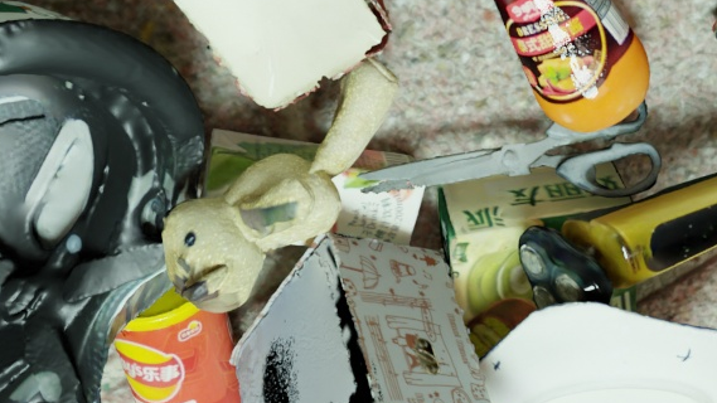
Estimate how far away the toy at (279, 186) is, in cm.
59.2
